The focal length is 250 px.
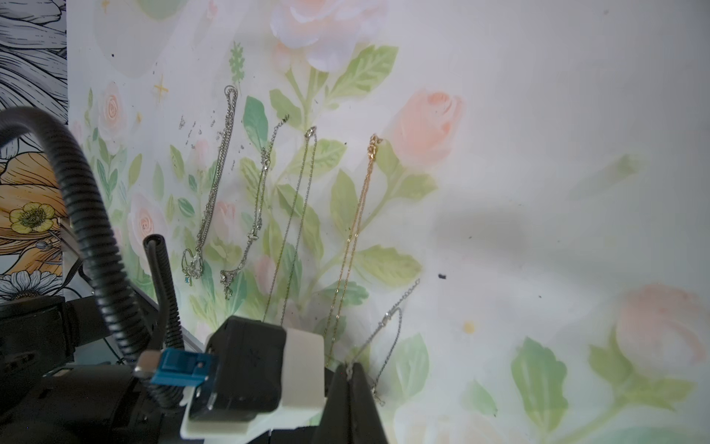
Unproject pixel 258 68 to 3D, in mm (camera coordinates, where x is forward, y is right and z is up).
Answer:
(237, -86, 145)

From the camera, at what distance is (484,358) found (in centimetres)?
16.8

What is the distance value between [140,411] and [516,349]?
238 mm

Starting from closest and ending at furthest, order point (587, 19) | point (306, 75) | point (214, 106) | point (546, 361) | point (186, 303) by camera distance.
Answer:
point (587, 19) → point (546, 361) → point (306, 75) → point (214, 106) → point (186, 303)

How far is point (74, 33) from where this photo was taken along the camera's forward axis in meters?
0.41

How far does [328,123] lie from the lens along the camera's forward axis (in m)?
0.21

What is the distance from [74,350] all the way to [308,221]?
359 millimetres

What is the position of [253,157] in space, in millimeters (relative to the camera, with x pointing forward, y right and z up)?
(250, -96, 70)

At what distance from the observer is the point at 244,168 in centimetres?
25.7

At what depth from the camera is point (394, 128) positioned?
181 mm

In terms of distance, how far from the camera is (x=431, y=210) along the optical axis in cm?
17.5

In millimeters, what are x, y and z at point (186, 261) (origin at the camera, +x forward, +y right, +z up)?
(323, -211, -35)

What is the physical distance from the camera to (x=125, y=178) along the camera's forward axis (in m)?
0.38

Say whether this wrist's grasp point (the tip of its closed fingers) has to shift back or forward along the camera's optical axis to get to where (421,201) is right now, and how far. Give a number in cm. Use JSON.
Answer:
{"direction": "forward", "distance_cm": 8.2}

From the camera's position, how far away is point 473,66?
0.507 ft

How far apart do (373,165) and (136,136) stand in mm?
368

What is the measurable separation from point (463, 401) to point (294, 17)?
1.026 feet

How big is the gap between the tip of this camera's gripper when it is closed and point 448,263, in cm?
10.8

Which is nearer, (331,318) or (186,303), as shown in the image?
(331,318)

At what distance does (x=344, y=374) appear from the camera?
85mm

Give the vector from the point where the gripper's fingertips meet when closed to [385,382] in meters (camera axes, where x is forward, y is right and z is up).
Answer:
(0.109, 0.030, -0.065)

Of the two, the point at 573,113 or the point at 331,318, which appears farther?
the point at 331,318

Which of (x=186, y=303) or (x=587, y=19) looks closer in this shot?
(x=587, y=19)

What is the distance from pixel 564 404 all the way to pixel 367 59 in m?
0.25

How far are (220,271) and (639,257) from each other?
34.4 centimetres

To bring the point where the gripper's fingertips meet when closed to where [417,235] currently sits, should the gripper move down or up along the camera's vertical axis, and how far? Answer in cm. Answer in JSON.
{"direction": "up", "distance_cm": 4.8}

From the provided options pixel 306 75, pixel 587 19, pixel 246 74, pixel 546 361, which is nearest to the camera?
pixel 587 19
